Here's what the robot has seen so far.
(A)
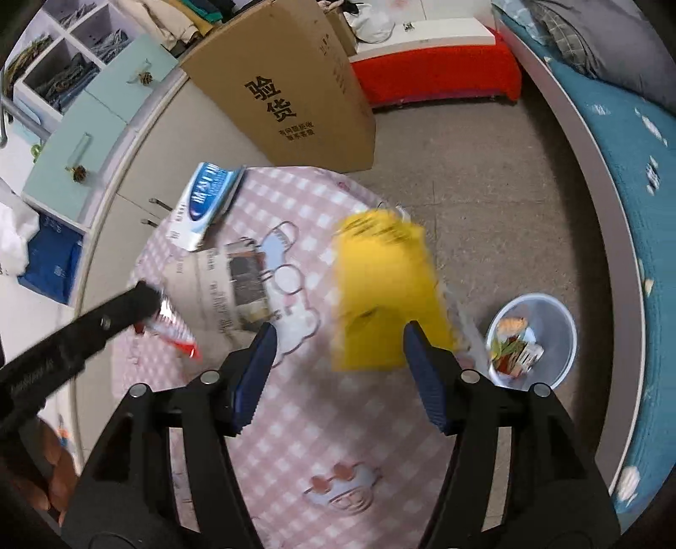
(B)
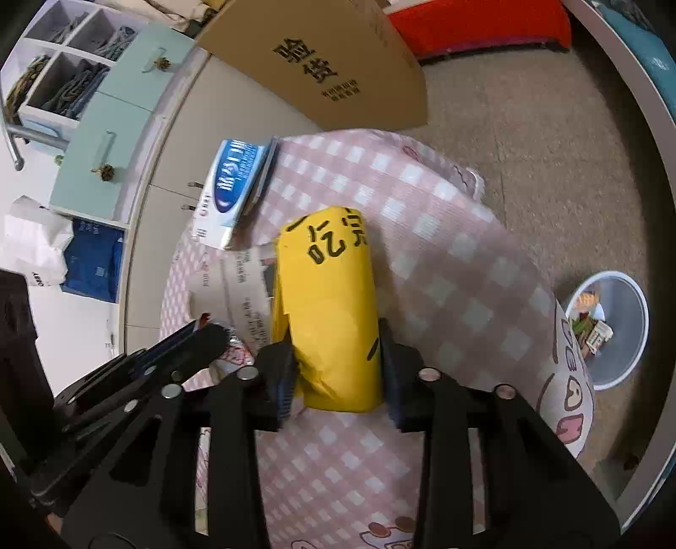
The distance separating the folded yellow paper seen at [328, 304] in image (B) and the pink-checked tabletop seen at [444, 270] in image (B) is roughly 6.3 centimeters.
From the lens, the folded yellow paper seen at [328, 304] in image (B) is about 9.9 centimeters away.
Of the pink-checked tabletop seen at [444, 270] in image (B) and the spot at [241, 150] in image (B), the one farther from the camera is the spot at [241, 150] in image (B).
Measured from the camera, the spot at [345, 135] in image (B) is 18.5 centimeters away.
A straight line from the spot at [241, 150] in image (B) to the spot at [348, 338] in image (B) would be 23.8 centimeters long.
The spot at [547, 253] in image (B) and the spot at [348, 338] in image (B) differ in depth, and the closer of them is the spot at [348, 338] in image (B).
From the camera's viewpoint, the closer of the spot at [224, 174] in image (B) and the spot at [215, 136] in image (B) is the spot at [224, 174] in image (B).
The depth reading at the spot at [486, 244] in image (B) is 11.2 centimeters.
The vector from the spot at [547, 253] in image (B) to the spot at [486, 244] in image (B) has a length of 73.4 centimeters.
